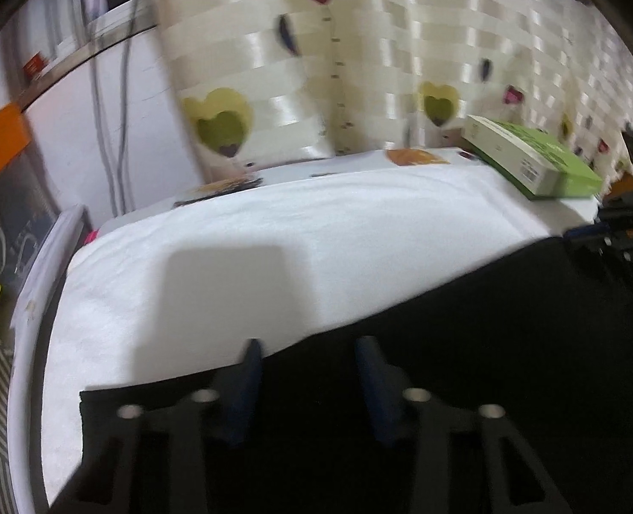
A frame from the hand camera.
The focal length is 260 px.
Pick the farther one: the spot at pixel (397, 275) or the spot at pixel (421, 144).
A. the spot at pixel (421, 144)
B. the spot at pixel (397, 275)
A.
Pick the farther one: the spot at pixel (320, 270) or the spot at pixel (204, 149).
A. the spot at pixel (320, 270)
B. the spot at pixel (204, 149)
B.
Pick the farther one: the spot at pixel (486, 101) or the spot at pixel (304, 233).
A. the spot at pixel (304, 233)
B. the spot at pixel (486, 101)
B.
